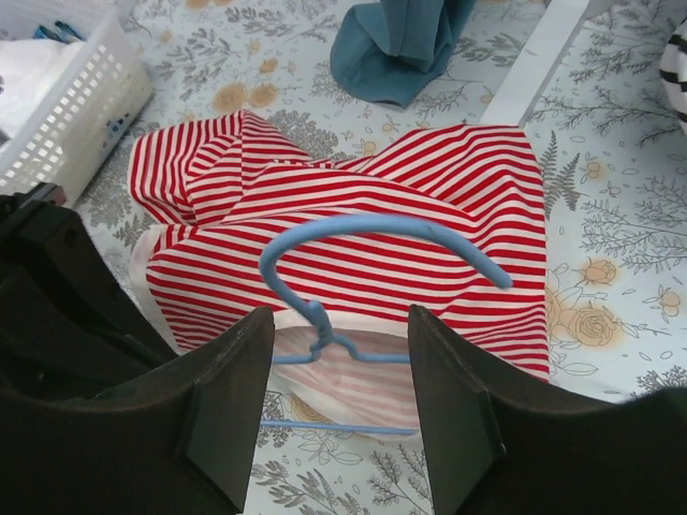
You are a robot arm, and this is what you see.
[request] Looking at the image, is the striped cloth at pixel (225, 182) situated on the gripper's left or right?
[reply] left
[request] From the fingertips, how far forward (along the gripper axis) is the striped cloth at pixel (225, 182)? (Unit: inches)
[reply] 7.8
